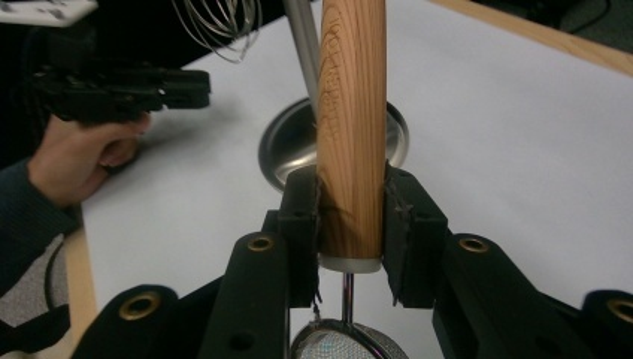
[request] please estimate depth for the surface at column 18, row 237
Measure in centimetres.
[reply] 30.2 centimetres
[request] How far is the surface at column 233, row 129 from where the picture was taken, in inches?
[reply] 14.2 inches
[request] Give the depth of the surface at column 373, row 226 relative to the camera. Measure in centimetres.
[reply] 9.4 centimetres
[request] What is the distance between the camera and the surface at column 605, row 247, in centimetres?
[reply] 21.3 centimetres
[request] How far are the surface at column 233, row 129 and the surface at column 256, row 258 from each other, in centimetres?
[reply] 31.1 centimetres
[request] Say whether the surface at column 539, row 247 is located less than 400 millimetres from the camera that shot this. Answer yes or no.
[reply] Yes
